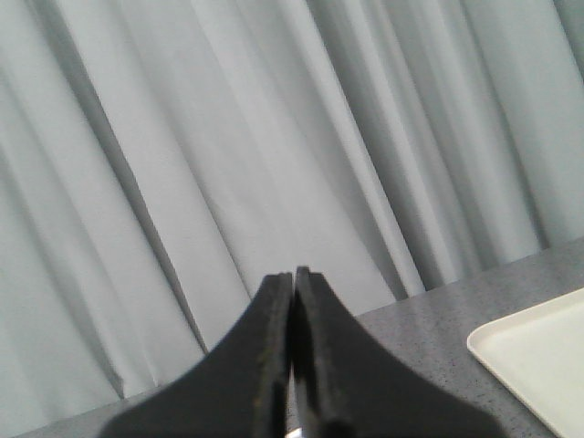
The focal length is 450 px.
Measured in 3D, the distance from the spot at (180, 387) to the spot at (460, 226) is 663 mm.
The depth offset of the spot at (525, 66) relative to the spot at (180, 387) is 576 mm.
Measured from the camera, the spot at (428, 29) is 641 mm away.
The z-distance from the camera to the spot at (370, 89) is 661 mm.
Measured from the camera, the spot at (460, 226) is 673 mm away.
